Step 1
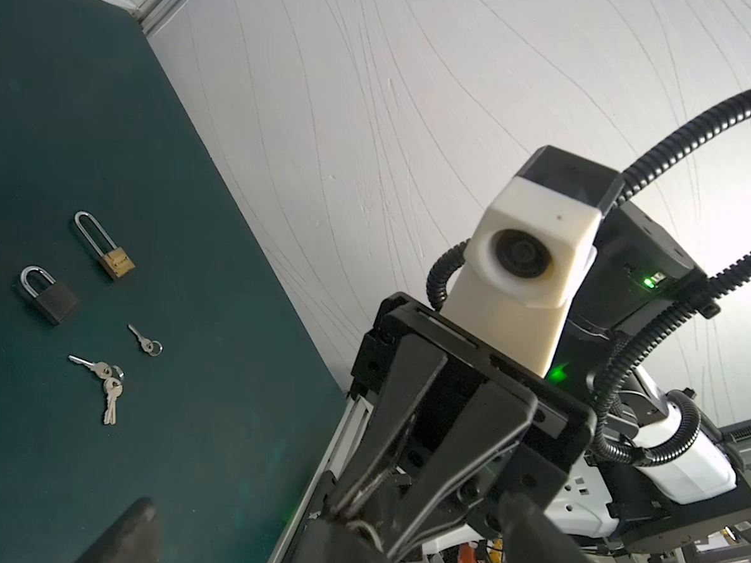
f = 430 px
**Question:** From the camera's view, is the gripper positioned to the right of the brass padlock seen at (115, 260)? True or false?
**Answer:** true

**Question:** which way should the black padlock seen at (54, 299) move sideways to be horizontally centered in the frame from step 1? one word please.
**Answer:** right

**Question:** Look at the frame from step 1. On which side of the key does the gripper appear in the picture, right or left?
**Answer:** right

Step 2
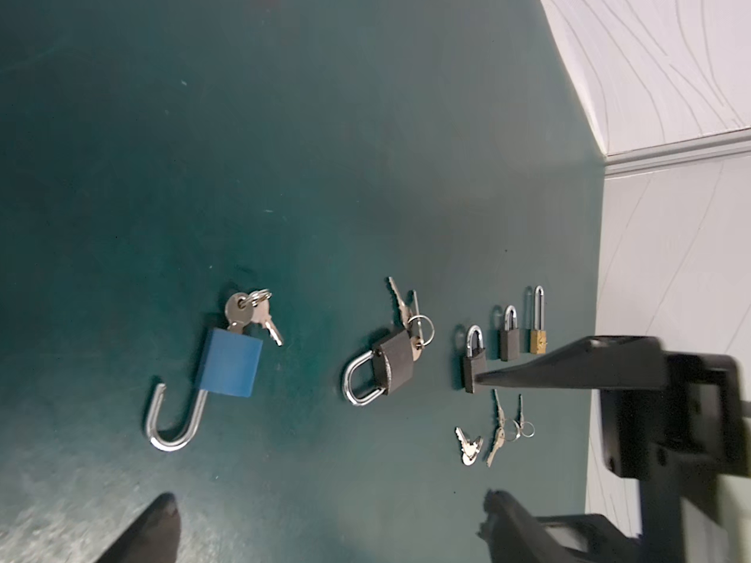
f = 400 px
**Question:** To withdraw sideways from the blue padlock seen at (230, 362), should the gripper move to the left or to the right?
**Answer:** right

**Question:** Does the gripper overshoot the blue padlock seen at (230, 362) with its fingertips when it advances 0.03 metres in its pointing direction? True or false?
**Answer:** false

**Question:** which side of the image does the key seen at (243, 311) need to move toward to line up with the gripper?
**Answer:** right

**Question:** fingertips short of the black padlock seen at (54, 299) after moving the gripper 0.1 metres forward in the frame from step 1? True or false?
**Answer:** true

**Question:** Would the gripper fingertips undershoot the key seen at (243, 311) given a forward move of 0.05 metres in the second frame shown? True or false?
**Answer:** true

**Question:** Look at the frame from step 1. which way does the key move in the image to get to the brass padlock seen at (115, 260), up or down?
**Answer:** up

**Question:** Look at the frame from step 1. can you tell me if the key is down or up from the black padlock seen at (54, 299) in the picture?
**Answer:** down

